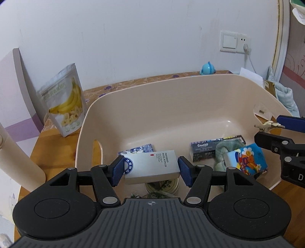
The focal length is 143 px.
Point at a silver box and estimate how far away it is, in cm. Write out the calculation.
Location: (152, 163)
Endpoints: (150, 152), (153, 182)
Size in pixels = sqrt((153 - 150)^2 + (182 - 152)^2) = 30 px
True size: about 3.1 cm
Distance = focal length * true size / size in pixels = 143 * 3.1 / 30 = 14.8 cm
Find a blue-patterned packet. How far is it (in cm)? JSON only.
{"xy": [138, 148], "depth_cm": 24.7}
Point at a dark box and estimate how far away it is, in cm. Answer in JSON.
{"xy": [206, 150], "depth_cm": 22.6}
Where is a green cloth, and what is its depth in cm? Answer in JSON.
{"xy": [223, 152], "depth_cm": 20.1}
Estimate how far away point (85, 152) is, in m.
0.151
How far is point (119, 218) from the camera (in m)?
0.049
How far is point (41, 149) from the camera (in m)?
0.298
